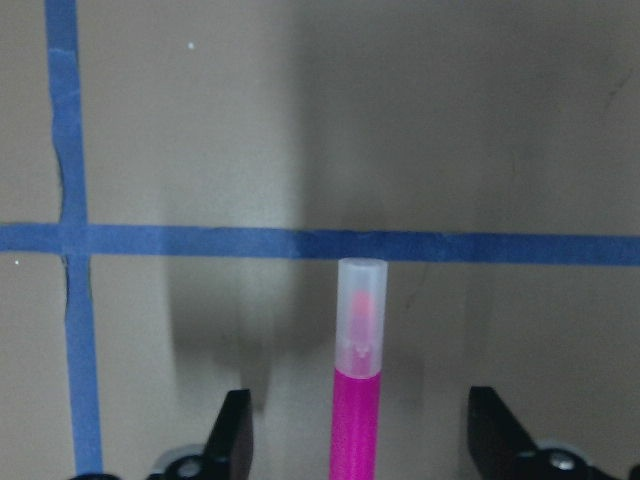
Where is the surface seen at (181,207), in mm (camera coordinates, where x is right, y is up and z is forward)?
(-46, 11, 152)

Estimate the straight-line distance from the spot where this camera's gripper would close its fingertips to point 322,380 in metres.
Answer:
0.016

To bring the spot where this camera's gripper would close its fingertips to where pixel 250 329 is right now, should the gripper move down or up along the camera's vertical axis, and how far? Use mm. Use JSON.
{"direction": "up", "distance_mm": 28}

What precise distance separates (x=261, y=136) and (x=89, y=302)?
0.081 m

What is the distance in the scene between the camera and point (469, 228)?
0.499 ft

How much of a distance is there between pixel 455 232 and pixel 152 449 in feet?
0.427

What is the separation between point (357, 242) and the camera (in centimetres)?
15.3

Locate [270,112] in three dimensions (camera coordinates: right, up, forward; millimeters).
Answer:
(-17, 41, 147)

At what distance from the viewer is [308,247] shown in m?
0.153

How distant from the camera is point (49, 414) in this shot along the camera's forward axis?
16.3 cm

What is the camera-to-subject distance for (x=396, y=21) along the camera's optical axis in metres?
0.143

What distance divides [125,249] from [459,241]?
0.111 metres

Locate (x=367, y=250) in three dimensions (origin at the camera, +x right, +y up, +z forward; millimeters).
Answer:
(15, -3, 153)

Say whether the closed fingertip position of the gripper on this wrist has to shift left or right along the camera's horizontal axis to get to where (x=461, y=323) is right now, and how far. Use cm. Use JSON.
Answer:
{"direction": "right", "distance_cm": 3.5}

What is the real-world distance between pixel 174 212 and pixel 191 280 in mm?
23

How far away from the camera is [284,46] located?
0.144 m

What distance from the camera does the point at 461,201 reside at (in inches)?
5.93

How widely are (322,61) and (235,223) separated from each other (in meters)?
0.058

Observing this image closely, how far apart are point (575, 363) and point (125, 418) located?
0.517ft

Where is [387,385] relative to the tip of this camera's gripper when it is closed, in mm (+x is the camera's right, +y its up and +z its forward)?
(10, 8, 0)

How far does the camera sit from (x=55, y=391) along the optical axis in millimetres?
162

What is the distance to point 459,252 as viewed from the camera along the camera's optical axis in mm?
153
